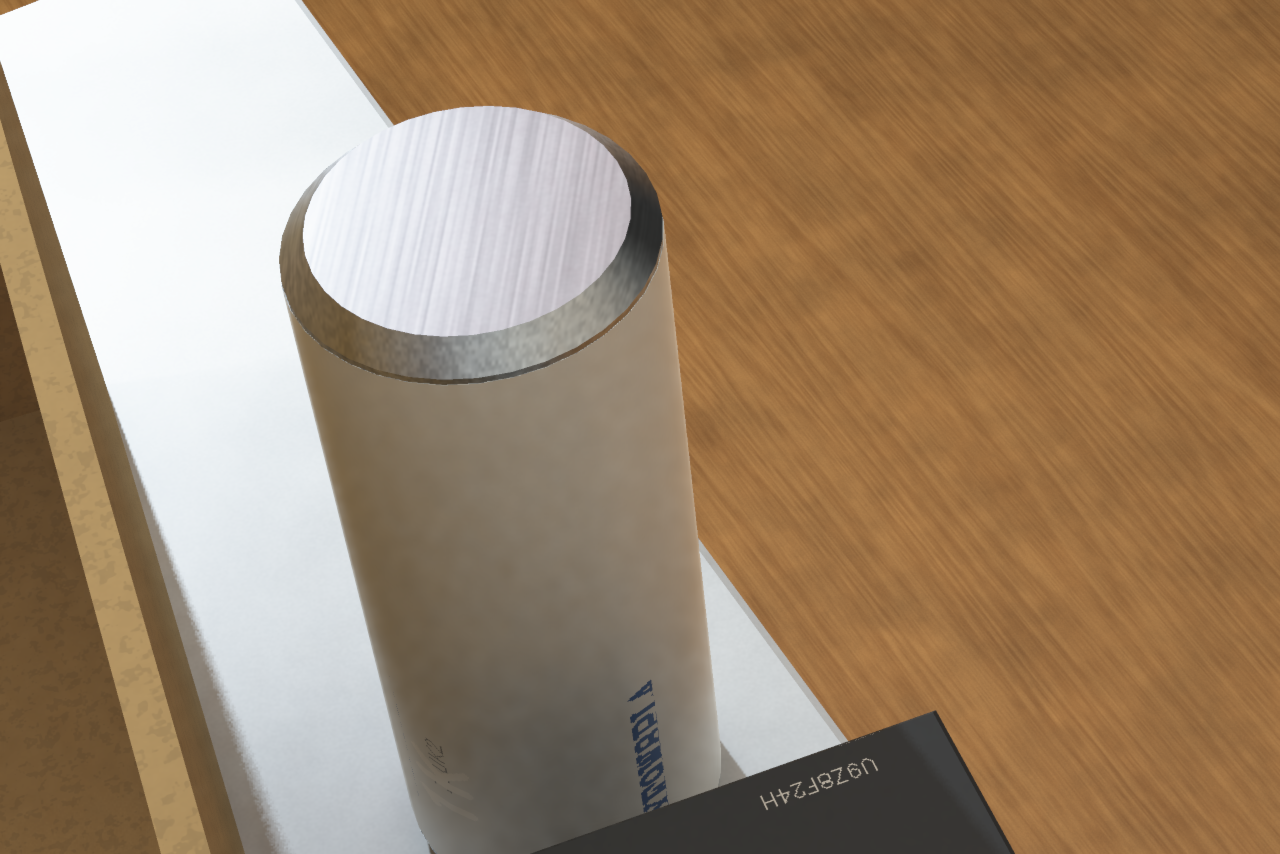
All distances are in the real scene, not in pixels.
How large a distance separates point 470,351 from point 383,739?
0.463 feet

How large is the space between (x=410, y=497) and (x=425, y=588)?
20 mm

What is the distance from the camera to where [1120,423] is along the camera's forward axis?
1631mm

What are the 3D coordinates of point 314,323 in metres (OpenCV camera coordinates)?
(-0.044, -0.014, 0.386)

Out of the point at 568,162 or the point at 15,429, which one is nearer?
the point at 568,162

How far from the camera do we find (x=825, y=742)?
49.4cm

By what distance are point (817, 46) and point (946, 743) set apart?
1.496 metres

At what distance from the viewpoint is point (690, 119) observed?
6.009ft

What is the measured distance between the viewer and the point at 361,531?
1.366ft

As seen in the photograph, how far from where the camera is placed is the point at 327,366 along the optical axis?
388 mm

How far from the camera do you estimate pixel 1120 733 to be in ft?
4.885

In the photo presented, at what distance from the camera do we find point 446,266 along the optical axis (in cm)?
38.7

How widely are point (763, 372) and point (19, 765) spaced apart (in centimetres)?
119.6

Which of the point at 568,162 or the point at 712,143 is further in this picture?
the point at 712,143

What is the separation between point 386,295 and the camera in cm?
38.4

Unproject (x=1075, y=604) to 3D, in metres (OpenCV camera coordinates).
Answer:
(0.233, 0.095, 1.547)

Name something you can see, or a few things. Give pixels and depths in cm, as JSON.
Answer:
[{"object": "can", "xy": [510, 470], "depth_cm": 39.2}]

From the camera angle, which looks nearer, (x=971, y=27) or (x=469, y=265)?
(x=469, y=265)
